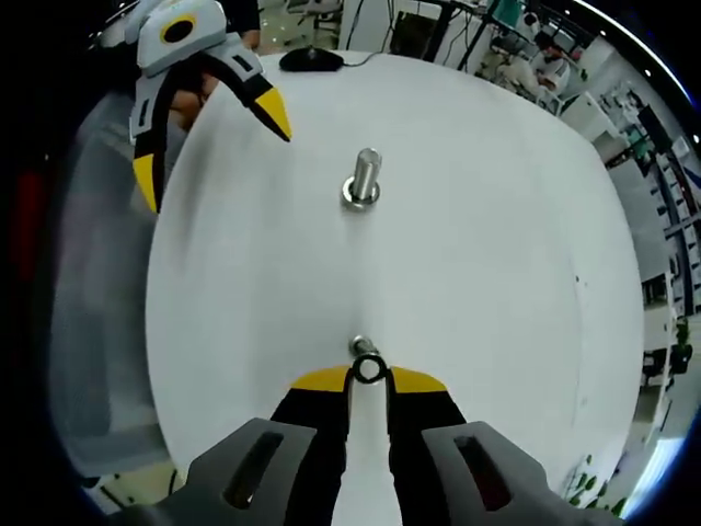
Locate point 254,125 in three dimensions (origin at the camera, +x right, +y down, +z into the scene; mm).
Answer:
(-134, -184, 237)

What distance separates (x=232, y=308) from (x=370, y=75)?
0.397 meters

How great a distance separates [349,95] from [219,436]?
1.462 ft

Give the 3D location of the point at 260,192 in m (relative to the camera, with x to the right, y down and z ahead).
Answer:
(-0.101, -0.078, 0.215)

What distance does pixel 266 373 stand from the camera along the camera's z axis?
0.176 meters

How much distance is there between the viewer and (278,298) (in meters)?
0.193

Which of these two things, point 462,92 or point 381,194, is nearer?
point 381,194

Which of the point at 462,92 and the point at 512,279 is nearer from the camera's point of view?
the point at 512,279

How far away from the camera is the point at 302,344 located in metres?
0.186

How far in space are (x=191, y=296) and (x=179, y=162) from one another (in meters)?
0.184

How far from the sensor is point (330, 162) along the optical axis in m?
0.232

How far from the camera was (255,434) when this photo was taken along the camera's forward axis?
0.049 metres

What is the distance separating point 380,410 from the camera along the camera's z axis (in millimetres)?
179

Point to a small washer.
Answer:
[368,372]

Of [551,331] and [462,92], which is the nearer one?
[551,331]

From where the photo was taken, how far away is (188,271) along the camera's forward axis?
18.7 cm

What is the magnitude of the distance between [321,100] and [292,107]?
0.137 feet

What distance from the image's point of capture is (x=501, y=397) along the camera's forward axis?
0.628ft
